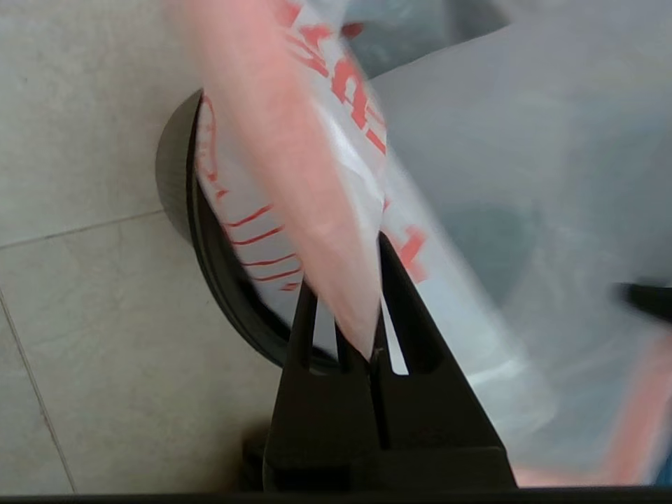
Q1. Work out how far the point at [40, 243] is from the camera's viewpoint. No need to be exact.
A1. roughly 41 centimeters

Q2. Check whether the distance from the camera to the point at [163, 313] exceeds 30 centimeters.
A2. yes

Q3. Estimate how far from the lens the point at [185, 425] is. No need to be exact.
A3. roughly 52 centimeters

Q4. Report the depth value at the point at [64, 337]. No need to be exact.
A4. roughly 43 centimeters

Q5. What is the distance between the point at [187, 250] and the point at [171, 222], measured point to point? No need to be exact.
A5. roughly 3 centimeters

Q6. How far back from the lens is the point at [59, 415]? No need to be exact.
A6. roughly 44 centimeters

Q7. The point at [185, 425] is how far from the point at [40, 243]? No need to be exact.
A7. roughly 26 centimeters

